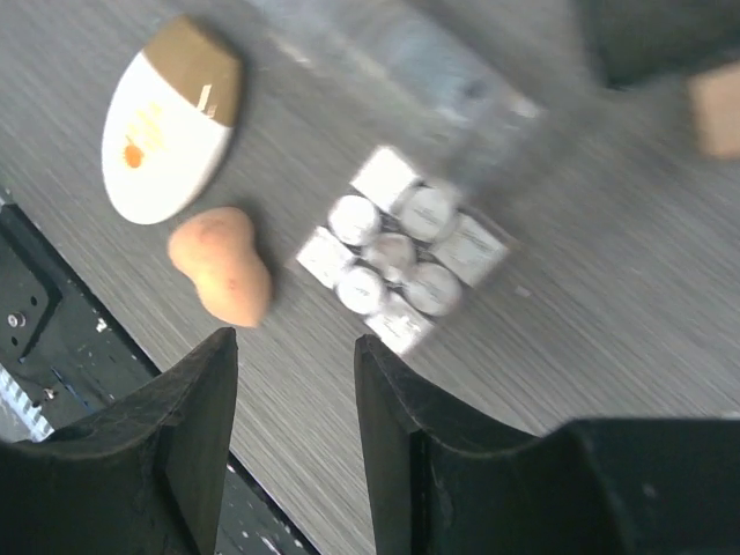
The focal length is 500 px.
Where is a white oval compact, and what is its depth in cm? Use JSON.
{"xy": [171, 115], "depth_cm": 21.5}
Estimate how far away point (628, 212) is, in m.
0.169
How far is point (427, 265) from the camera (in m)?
0.195
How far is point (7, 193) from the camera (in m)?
0.311
